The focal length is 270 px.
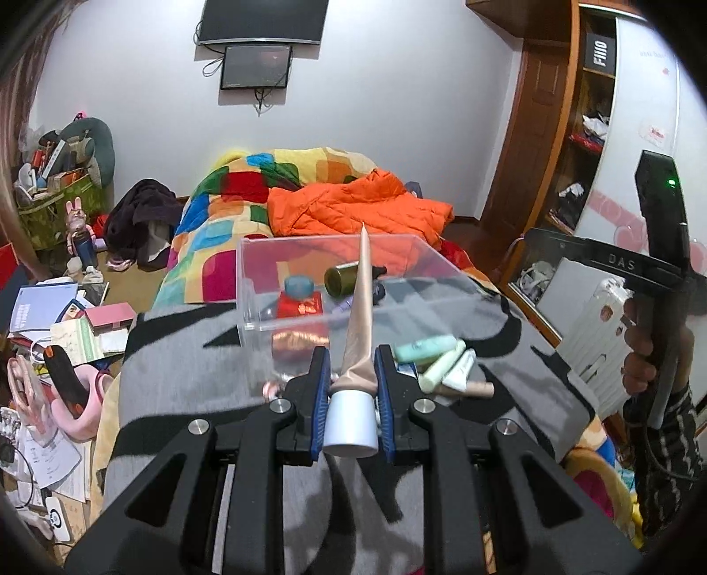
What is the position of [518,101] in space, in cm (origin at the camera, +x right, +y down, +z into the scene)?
(143.8, -161.6, 164.4)

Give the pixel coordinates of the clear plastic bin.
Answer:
(423, 261)

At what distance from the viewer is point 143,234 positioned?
2.353 feet

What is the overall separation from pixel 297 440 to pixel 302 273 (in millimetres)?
305

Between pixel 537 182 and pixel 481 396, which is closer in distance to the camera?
pixel 481 396

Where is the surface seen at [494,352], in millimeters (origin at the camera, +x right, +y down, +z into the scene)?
(182, 86, 311)

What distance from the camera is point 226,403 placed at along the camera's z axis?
203 mm

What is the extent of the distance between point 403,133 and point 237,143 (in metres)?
1.162

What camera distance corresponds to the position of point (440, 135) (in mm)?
1846

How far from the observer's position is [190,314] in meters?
0.289

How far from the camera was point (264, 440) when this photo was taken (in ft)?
0.200

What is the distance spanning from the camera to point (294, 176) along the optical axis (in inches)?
34.60

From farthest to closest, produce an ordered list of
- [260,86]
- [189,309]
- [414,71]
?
[414,71] → [260,86] → [189,309]

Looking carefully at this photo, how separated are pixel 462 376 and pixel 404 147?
196.6cm

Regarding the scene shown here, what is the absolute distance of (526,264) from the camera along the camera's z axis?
148.0 centimetres

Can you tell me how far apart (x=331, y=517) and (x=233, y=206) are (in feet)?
2.572

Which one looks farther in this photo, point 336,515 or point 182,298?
point 182,298

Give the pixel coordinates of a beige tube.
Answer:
(359, 304)

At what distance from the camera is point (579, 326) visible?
0.694 metres

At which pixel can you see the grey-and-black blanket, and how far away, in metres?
(185, 380), 0.209 metres
